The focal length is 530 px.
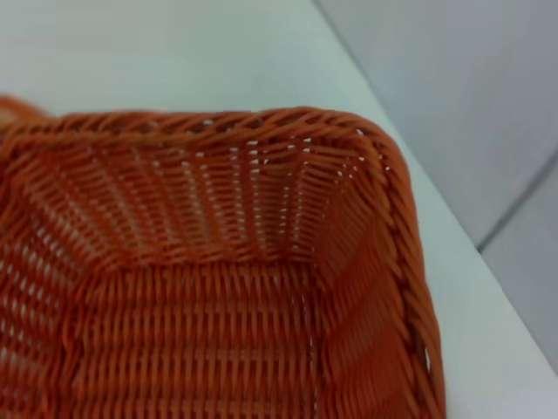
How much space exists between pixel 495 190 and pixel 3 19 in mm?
418

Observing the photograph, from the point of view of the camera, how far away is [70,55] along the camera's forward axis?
435 millimetres

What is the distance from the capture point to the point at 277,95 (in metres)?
0.424

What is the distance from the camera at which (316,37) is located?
469 mm

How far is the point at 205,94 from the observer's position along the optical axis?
0.418 metres

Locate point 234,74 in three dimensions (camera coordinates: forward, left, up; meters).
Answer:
(0.433, 0.042, 0.111)

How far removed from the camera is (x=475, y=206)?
1.125 ft

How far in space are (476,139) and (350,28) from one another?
167mm

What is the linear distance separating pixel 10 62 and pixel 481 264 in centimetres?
38.6

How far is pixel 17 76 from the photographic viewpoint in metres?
0.415

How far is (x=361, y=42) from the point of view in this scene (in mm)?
431

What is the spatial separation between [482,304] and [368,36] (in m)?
0.221

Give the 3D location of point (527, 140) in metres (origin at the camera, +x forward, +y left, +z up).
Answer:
(0.291, -0.133, 0.039)

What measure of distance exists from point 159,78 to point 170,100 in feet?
0.092

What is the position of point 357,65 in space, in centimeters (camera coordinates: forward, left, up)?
(44.5, -6.1, 12.2)

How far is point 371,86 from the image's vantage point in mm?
434

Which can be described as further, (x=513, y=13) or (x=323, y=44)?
(x=323, y=44)

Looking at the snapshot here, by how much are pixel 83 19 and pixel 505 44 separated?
1.147ft

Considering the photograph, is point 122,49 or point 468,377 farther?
point 122,49

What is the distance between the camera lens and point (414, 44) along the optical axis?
14.40 inches

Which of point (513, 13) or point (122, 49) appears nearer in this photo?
point (513, 13)
